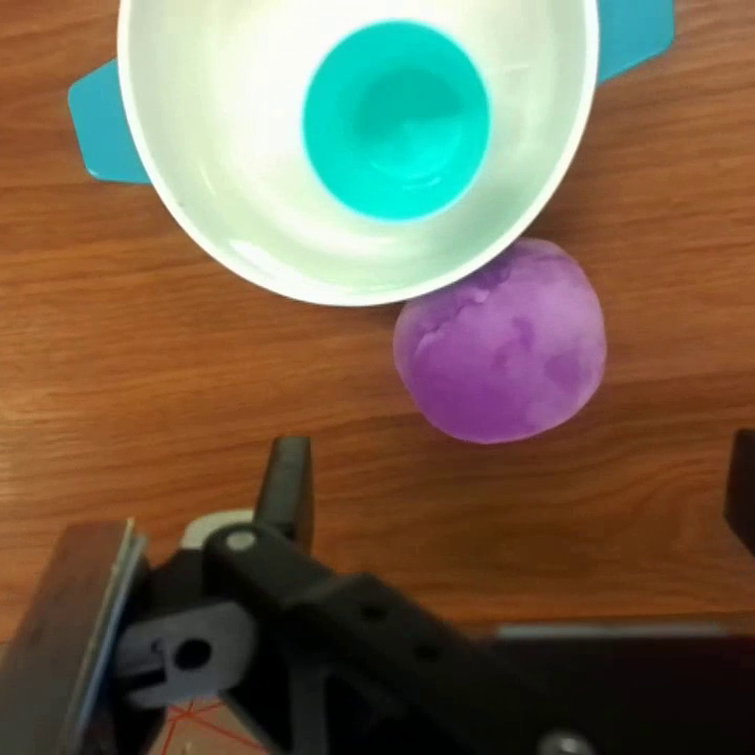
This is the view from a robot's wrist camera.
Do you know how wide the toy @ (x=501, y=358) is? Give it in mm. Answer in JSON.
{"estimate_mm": 63}
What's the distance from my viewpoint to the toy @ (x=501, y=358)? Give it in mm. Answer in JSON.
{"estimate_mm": 221}
